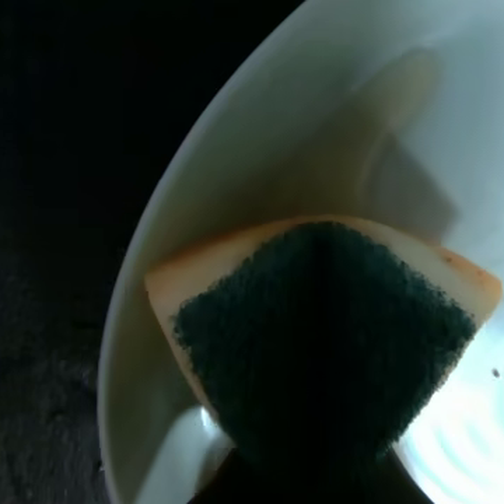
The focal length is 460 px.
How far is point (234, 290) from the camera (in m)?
0.071
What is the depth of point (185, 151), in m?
0.080
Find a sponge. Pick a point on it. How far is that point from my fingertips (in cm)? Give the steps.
Where the fingertips would meet: pixel (305, 413), depth ≈ 9.5 cm
Sponge: pixel (324, 312), depth ≈ 7.3 cm
Forward = object depth − fingertip depth = 7.3 − 9.5 = -2.2 cm
Right of the fingertips ≈ 0.3 cm
Down from the fingertips ≈ -2.4 cm
Distance = √(forward² + right² + down²) = √((-2.2)² + 0.3² + (-2.4)²) = 3.3 cm
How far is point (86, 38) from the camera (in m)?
0.074
